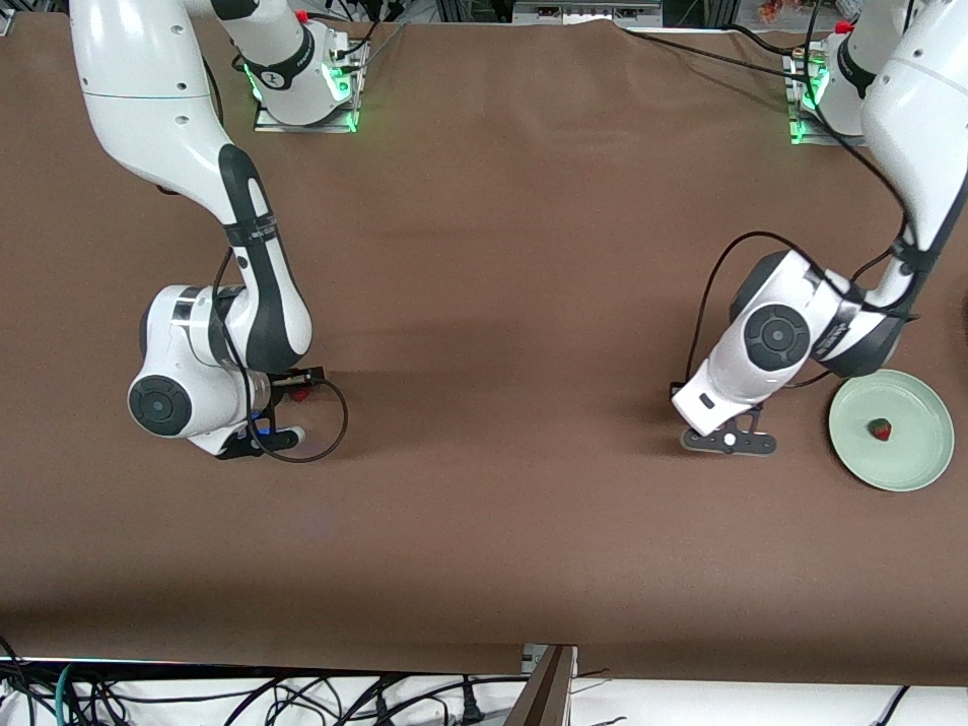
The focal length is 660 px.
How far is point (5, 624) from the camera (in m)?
0.979
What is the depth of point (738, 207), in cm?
119.9
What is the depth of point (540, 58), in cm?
129.3
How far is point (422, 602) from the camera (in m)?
0.987
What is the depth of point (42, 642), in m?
0.970
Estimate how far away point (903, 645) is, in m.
0.969
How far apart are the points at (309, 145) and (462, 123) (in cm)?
28.7
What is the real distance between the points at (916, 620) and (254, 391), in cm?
99.1
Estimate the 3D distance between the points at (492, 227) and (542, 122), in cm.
23.6
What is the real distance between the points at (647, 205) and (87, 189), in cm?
102.9
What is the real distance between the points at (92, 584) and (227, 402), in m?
0.473
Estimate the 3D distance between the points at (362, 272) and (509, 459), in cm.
42.7
